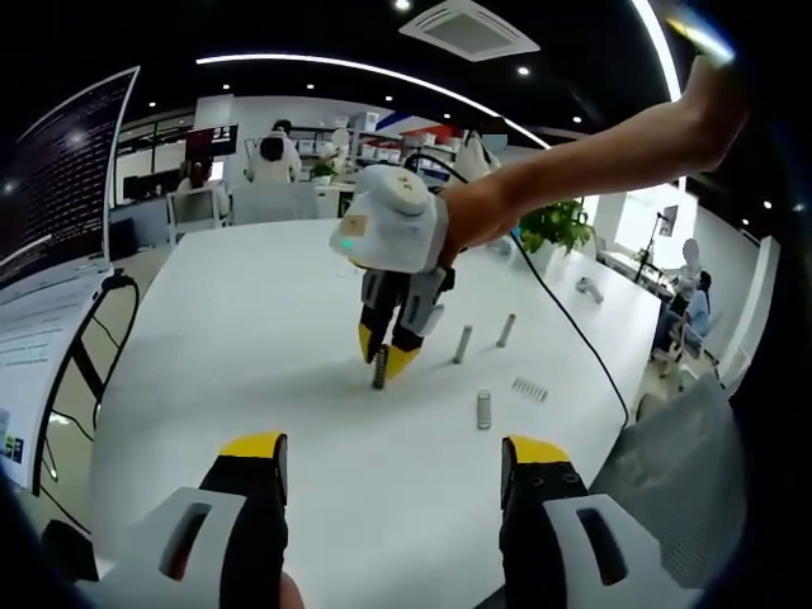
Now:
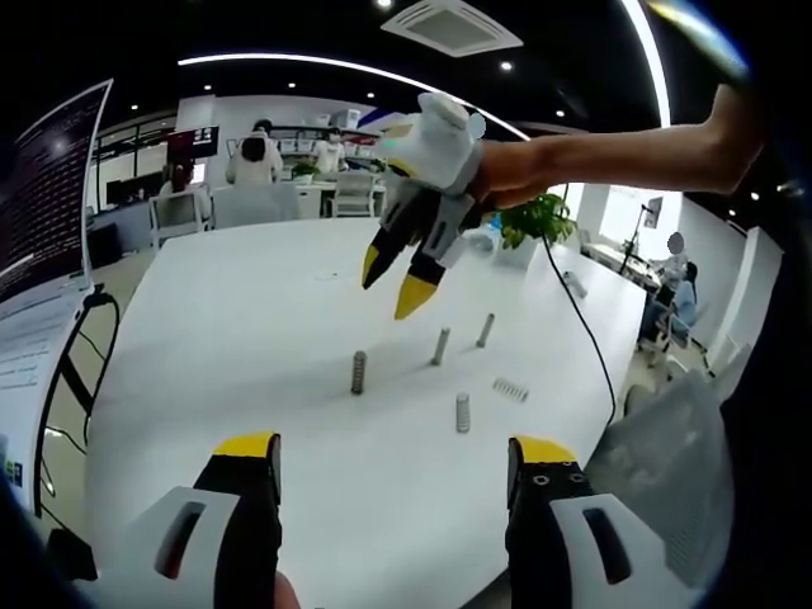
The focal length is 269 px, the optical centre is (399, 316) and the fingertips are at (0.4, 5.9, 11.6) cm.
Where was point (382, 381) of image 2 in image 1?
[403, 377]
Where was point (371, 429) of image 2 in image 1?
[390, 425]
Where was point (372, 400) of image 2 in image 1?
[391, 396]
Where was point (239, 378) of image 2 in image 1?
[254, 373]
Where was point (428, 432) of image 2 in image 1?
[446, 429]
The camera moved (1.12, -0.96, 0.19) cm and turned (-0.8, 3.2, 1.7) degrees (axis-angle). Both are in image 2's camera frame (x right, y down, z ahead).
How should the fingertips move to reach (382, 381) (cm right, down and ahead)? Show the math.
Match in image 1: (403, 377)
Lens distortion: small
Corrected for the turn = (403, 377) rotated by (0.8, -3.2, -1.7) degrees = (390, 373)
Disparity in x = 390 - 382 = 8 px, too small to triangulate
Estimated depth ~ 33.3 cm
Right of the camera ~ -2.2 cm
Down from the camera ~ 8.2 cm
From the fingertips = (right, down, depth) - fingertips = (-2.2, 8.2, 33.3) - (0.4, 5.9, 11.6) = (-2.6, 2.3, 21.7) cm
If I closed now, would that point be between the fingertips? no
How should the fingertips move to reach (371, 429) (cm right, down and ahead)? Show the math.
Match in image 1: (390, 425)
Lens distortion: small
Corrected for the turn = (390, 425) rotated by (0.8, -3.2, -1.7) degrees = (378, 421)
Disparity in y = 421 - 429 = -8 px, too small to triangulate
Estimated depth ~ 26.7 cm
Right of the camera ~ -3.0 cm
Down from the camera ~ 12.0 cm
From the fingertips = (right, down, depth) - fingertips = (-3.0, 12.0, 26.7) - (0.4, 5.9, 11.6) = (-3.4, 6.1, 15.1) cm
If I closed now, would that point be between the fingertips? no
